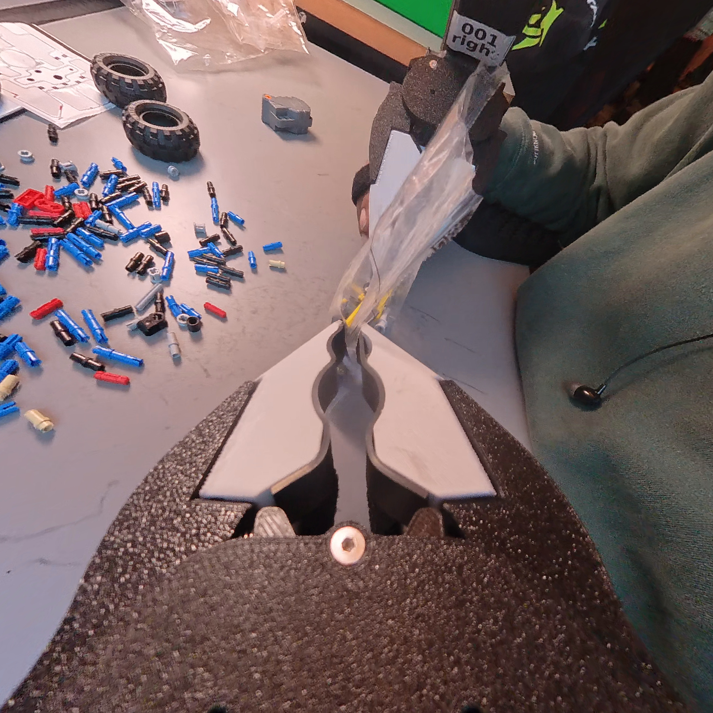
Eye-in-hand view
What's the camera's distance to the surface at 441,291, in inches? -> That's 11.5in.
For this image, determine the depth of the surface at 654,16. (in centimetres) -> Estimated at 67.4cm.
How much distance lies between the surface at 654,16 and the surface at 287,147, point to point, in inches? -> Around 38.6in, point to point.
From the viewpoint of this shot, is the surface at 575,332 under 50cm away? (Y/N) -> Y
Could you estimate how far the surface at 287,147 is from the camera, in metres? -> I'd say 0.334m.
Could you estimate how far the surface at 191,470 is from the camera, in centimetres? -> About 6.9cm.
